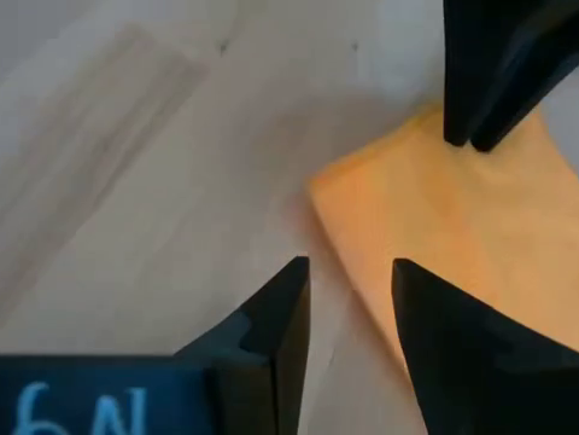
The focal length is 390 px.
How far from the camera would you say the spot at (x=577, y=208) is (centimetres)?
approx. 24.5 cm
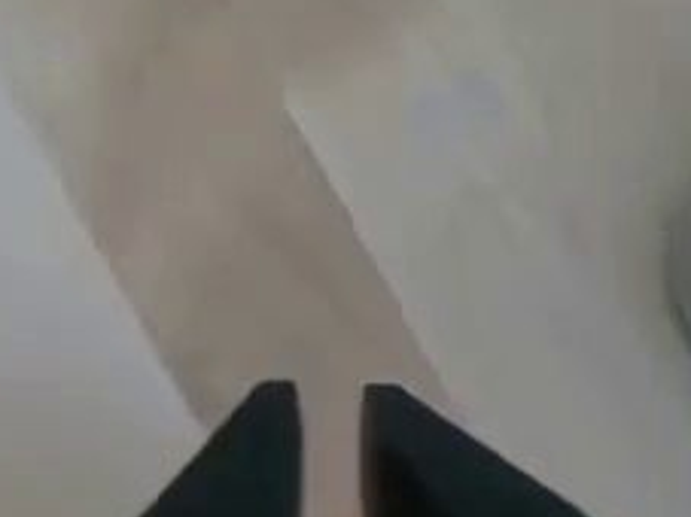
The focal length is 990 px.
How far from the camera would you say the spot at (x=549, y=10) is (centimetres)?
approx. 23.6 cm
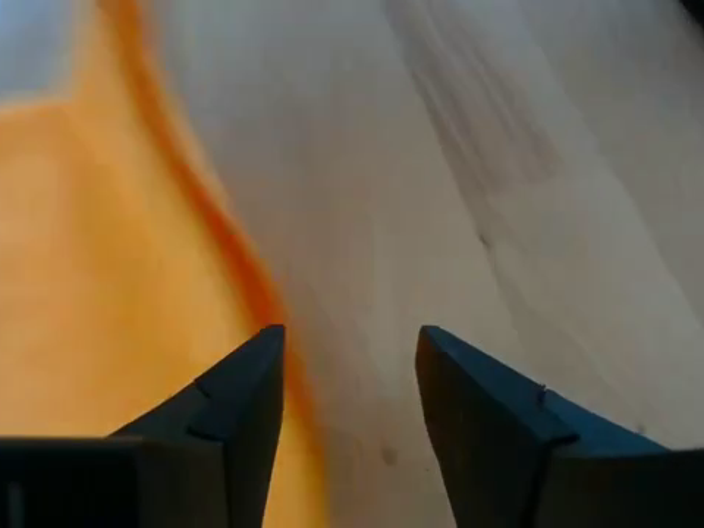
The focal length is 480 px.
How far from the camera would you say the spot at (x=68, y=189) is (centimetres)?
approx. 19.9 cm
